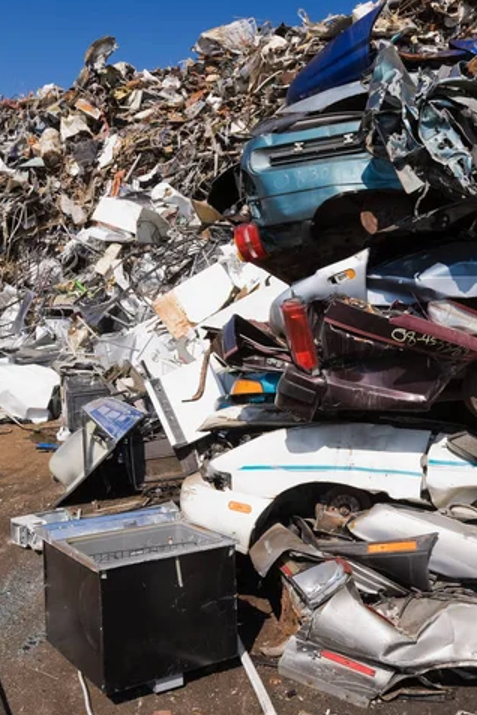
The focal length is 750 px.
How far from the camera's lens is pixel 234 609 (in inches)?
147

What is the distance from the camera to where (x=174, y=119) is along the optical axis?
43.0 feet

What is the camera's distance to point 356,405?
14.4ft

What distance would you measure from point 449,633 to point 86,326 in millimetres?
7633

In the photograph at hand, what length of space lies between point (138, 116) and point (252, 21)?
9.14ft

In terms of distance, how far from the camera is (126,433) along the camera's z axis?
6.20 m

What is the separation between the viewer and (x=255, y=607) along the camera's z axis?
447 centimetres

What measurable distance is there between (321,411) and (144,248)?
7.09m

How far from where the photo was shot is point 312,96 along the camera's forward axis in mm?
4957

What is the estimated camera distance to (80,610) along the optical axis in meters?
3.54

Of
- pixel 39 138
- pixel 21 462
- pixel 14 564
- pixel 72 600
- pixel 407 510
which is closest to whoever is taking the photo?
pixel 72 600

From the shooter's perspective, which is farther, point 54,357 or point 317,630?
point 54,357

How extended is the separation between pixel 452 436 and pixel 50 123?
12.6 m

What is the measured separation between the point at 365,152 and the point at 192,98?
1004cm

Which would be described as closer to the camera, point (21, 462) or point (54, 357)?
point (21, 462)

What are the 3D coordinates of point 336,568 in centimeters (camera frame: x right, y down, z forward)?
(53, 114, 402)

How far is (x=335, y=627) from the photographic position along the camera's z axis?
146 inches

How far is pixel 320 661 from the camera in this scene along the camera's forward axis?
370 cm

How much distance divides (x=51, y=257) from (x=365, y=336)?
32.3ft

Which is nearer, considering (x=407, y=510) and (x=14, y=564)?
(x=407, y=510)

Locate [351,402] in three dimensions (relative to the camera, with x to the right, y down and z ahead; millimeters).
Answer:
(664, 264, 4386)

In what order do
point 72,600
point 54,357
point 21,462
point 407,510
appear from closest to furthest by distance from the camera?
point 72,600 < point 407,510 < point 21,462 < point 54,357

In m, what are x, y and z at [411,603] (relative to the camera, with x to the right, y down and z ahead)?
(0.91, 1.29, 3.91)
